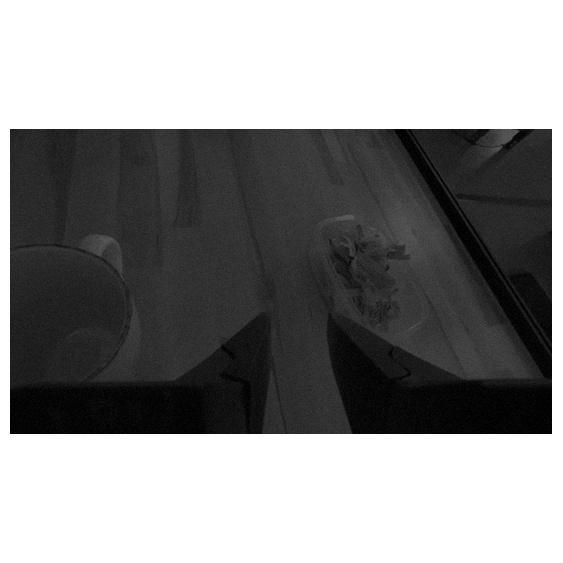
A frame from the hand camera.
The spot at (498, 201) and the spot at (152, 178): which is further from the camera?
That's the spot at (498, 201).
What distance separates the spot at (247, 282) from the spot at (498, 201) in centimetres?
Roughly 284.6 centimeters in a straight line.
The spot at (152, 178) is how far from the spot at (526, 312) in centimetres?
Close to 52.2 centimeters.
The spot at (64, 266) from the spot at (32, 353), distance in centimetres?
About 7.9 centimeters, straight-line.
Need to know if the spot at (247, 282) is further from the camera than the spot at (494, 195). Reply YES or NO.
NO
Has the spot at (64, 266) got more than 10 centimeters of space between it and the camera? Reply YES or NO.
YES
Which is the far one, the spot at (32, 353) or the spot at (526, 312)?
The spot at (526, 312) is farther.
